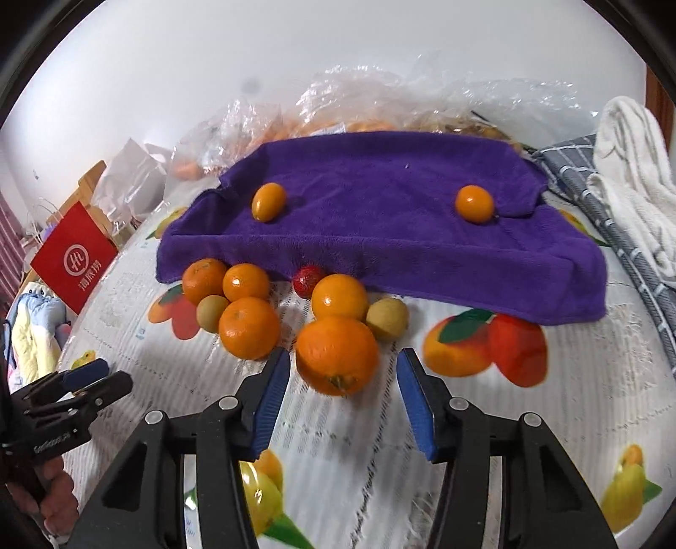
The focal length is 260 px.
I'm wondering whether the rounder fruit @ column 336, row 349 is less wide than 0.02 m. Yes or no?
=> no
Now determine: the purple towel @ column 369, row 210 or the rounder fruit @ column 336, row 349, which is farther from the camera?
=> purple towel
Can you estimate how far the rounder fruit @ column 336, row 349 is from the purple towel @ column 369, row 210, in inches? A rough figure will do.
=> 6
